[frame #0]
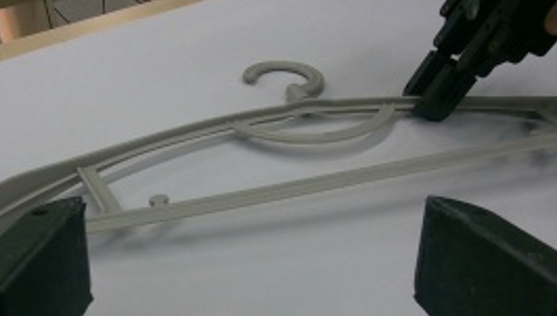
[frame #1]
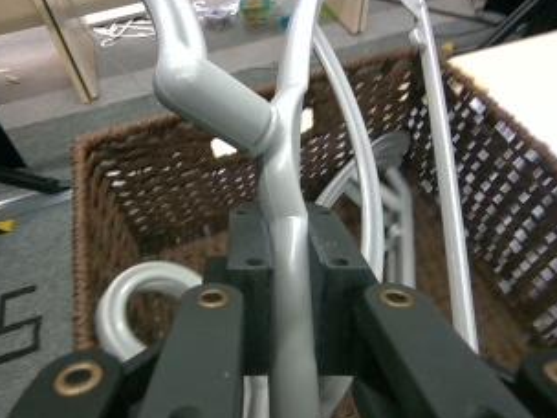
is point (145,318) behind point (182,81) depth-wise Yes.
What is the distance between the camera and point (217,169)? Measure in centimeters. I'd say 30.7 centimeters.
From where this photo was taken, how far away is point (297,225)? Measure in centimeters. It's 9.4 centimeters away.
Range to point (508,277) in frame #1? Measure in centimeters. Roughly 28.3 centimeters from the viewpoint.
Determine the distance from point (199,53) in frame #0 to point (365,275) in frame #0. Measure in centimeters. Around 27.7 centimeters.
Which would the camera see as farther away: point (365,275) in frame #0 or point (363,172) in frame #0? Point (363,172) in frame #0 is the farther one.
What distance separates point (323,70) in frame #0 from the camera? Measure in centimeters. I'd estimate 40.6 centimeters.
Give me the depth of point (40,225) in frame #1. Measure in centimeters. About 113.1 centimeters.
